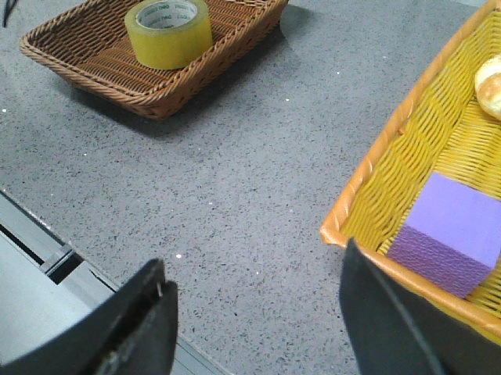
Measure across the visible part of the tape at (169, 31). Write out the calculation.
True size ≈ 10.7 cm
Edges: (128, 34), (211, 34)
Apparent size = 211 − 128 = 83 px
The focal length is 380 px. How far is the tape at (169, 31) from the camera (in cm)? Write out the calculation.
Depth = focal length × true size / apparent size = 380 × 10.7 / 83 = 49.0 cm
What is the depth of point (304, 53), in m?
0.55
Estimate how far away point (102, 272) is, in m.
0.34
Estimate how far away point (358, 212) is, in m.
0.30
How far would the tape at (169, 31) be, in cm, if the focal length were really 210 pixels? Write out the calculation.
Depth = focal length × true size / apparent size = 210 × 10.7 / 83 = 27.1 cm
